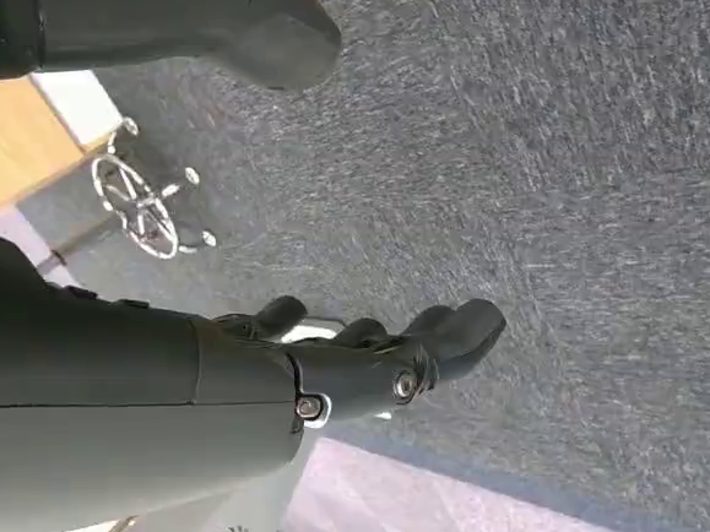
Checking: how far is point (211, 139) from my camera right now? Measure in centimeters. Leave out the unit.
102.7
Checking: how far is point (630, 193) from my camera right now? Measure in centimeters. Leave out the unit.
62.5
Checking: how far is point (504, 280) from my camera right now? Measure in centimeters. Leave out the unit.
82.6
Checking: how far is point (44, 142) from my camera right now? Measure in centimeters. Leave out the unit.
115.4
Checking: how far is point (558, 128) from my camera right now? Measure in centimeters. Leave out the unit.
62.7
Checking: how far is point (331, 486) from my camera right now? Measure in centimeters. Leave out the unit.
189.0
